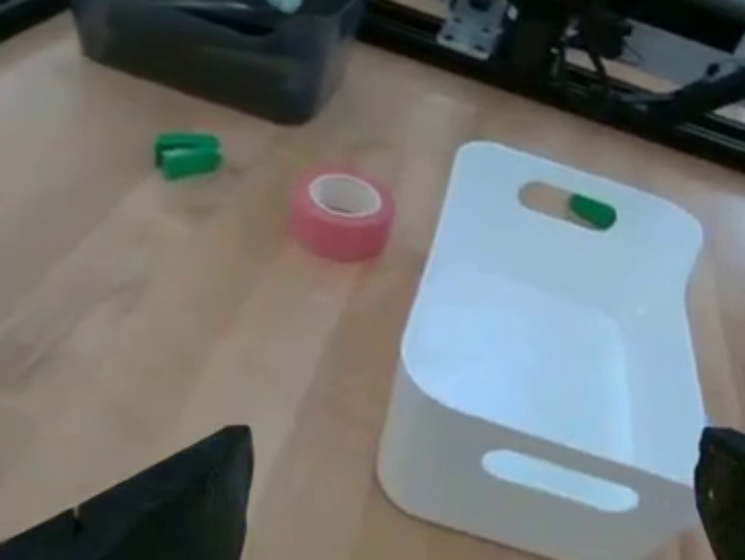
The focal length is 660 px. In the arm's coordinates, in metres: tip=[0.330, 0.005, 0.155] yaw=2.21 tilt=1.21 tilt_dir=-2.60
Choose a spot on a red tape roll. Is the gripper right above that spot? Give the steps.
Red tape roll: at (341, 221)
Going straight down, the gripper lands: below the image
Gap right in the image ≈ -0.016 m
Gap up in the image ≈ 0.253 m
Image right, in the arm's axes = (cos(yaw), sin(yaw)) = (cos(2.21), sin(2.21)) = (-0.597, 0.803)
Image up, in the arm's axes = (-sin(yaw), cos(yaw)) = (-0.803, -0.597)
Move = gap right * image right + gap up * image up = -0.016 * (-0.597, 0.803) + 0.253 * (-0.803, -0.597) = (-0.194, -0.164) m
Goal = tip + move = (0.330, 0.005) + (-0.194, -0.164) = (0.136, -0.159) m
Distance to move = sqrt((-0.194)^2 + (-0.164)^2) = 0.254 m
Lined up (within 0.02 m)? 0.254 >= 0.02, so no
